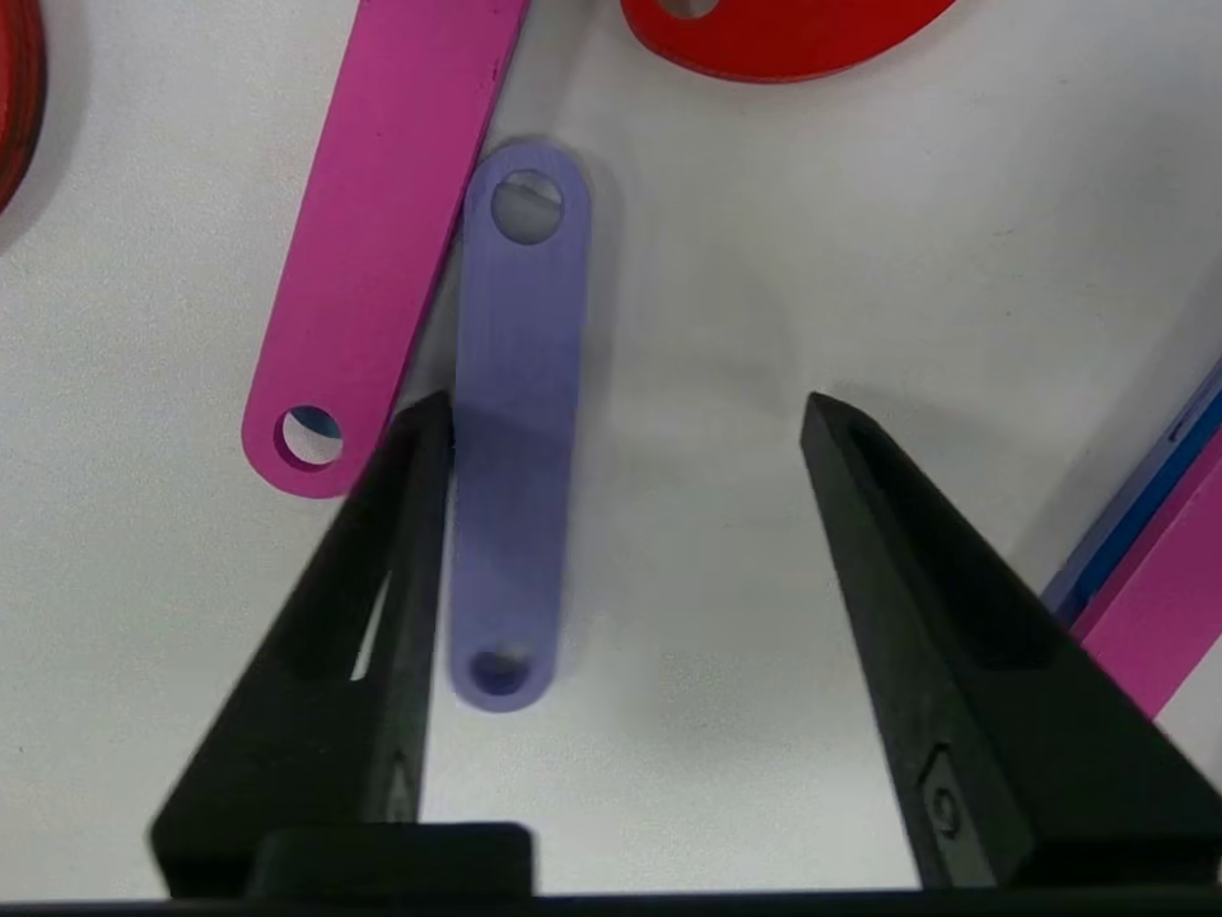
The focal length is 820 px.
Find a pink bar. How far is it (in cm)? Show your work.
Location: (428, 49)
Edge pixels: (301, 211), (442, 258)
Apparent span = √((442 - 301)² + (258 - 211)²) = 149 px
Real span ≈ 2.0 cm
Depth = focal length × real span / apparent span = 820 × 2.0 / 149 = 11.0 cm
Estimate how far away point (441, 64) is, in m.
0.108
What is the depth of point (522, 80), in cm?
11.6
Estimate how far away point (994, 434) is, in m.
0.132
